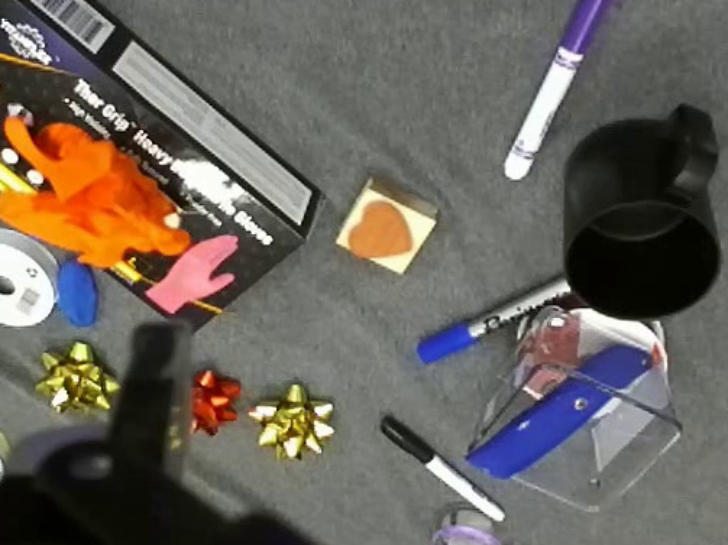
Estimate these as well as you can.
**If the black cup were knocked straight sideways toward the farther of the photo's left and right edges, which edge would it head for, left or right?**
Left

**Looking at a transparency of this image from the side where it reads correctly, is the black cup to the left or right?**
Right

